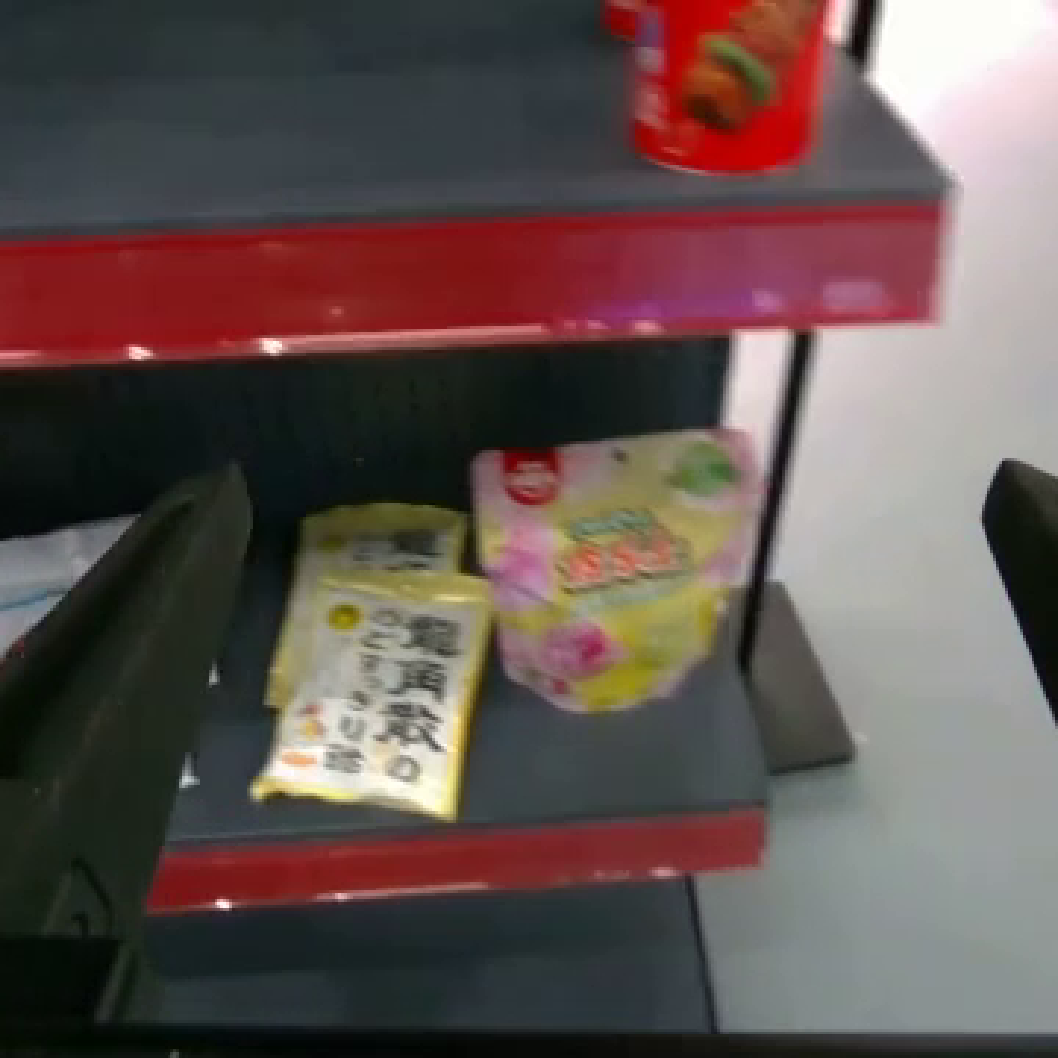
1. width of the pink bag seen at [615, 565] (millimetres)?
It measures about 169mm.
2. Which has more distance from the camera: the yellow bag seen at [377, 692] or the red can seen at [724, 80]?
The yellow bag, it's more distant.
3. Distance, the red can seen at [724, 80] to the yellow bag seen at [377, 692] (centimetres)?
approx 47.9cm
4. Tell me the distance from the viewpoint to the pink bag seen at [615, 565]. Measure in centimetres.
That's 62.3cm.
